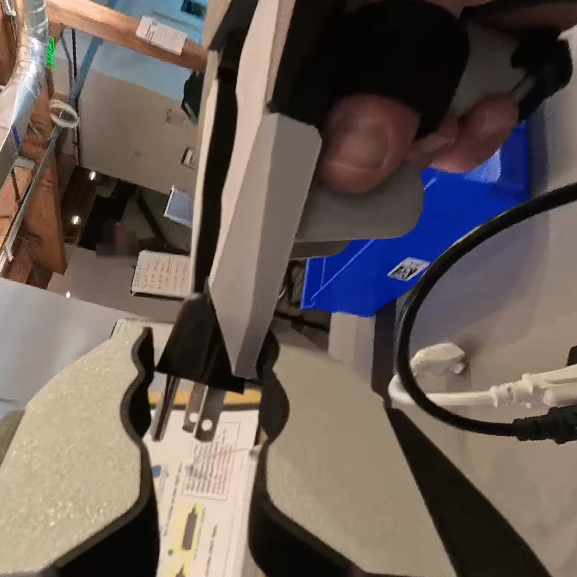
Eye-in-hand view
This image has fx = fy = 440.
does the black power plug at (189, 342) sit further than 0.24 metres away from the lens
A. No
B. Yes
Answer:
A
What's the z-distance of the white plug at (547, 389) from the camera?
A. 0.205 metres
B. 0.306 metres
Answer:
B
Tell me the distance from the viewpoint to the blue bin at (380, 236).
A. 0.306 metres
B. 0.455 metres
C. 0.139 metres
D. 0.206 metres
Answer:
C
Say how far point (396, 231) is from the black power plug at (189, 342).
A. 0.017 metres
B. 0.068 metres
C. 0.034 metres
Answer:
B
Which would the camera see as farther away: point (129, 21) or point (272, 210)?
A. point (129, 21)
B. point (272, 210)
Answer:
A
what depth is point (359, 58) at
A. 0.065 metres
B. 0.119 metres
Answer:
B
